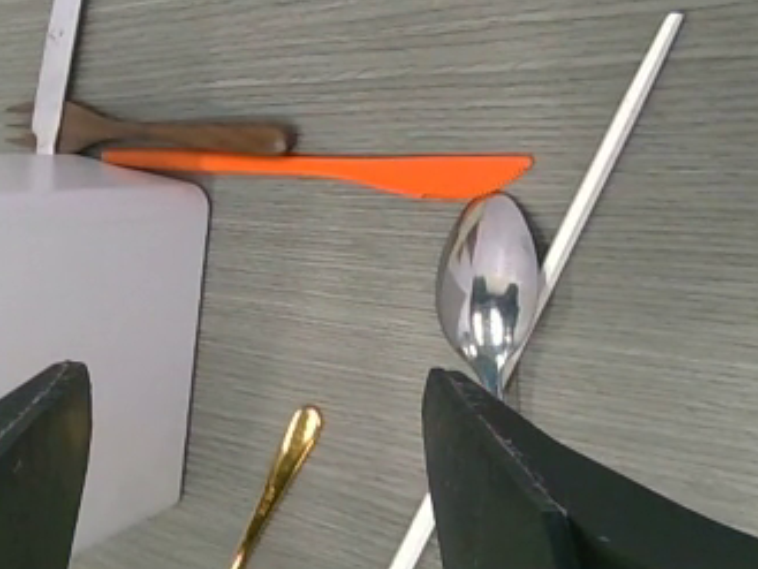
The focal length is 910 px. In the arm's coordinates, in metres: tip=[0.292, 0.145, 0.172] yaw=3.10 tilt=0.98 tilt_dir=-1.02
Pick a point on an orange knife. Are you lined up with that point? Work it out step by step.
Orange knife: pixel (415, 178)
Going straight down, the gripper lands at: (590, 288)
Error right in the image ≈ -0.058 m
Error up in the image ≈ 0.033 m
Image right, in the arm's axes = (cos(yaw), sin(yaw)) = (cos(3.10), sin(3.10)) = (-0.999, 0.042)
Image up, in the arm's axes = (-sin(yaw), cos(yaw)) = (-0.042, -0.999)
Move = error right · image right + error up · image up = -0.058 · (-0.999, 0.042) + 0.033 · (-0.042, -0.999) = (0.057, -0.035) m
New position = tip + move = (0.292, 0.145) + (0.057, -0.035) = (0.349, 0.110) m
Length of the move = √(0.057² + (-0.035)²) = 0.067 m
Lined up (within 0.02 m)? 0.067 ≥ 0.02, so no
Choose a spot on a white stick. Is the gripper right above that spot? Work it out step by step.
White stick: pixel (620, 127)
Going straight down, the gripper lands at: (590, 288)
Error right in the image ≈ 0.008 m
Error up in the image ≈ 0.047 m
Image right, in the arm's axes = (cos(yaw), sin(yaw)) = (cos(3.10), sin(3.10)) = (-0.999, 0.042)
Image up, in the arm's axes = (-sin(yaw), cos(yaw)) = (-0.042, -0.999)
Move = error right · image right + error up · image up = 0.008 · (-0.999, 0.042) + 0.047 · (-0.042, -0.999) = (-0.010, -0.047) m
New position = tip + move = (0.292, 0.145) + (-0.010, -0.047) = (0.282, 0.098) m
Length of the move = √((-0.010)² + (-0.047)²) = 0.048 m
Lined up (within 0.02 m)? 0.048 ≥ 0.02, so no
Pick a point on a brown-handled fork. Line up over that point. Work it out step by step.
Brown-handled fork: pixel (88, 127)
Going straight down, the gripper lands at: (590, 288)
Error right in the image ≈ -0.216 m
Error up in the image ≈ 0.052 m
Image right, in the arm's axes = (cos(yaw), sin(yaw)) = (cos(3.10), sin(3.10)) = (-0.999, 0.042)
Image up, in the arm's axes = (-sin(yaw), cos(yaw)) = (-0.042, -0.999)
Move = error right · image right + error up · image up = -0.216 · (-0.999, 0.042) + 0.052 · (-0.042, -0.999) = (0.214, -0.061) m
New position = tip + move = (0.292, 0.145) + (0.214, -0.061) = (0.506, 0.084) m
Length of the move = √(0.214² + (-0.061)²) = 0.223 m
Lined up already (within 0.02 m)? 0.223 ≥ 0.02, so no
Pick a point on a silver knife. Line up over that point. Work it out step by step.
Silver knife: pixel (63, 31)
Going straight down, the gripper lands at: (590, 288)
Error right in the image ≈ -0.230 m
Error up in the image ≈ 0.095 m
Image right, in the arm's axes = (cos(yaw), sin(yaw)) = (cos(3.10), sin(3.10)) = (-0.999, 0.042)
Image up, in the arm's axes = (-sin(yaw), cos(yaw)) = (-0.042, -0.999)
Move = error right · image right + error up · image up = -0.230 · (-0.999, 0.042) + 0.095 · (-0.042, -0.999) = (0.226, -0.105) m
New position = tip + move = (0.292, 0.145) + (0.226, -0.105) = (0.518, 0.040) m
Length of the move = √(0.226² + (-0.105)²) = 0.249 m
Lined up already (within 0.02 m)? 0.249 ≥ 0.02, so no
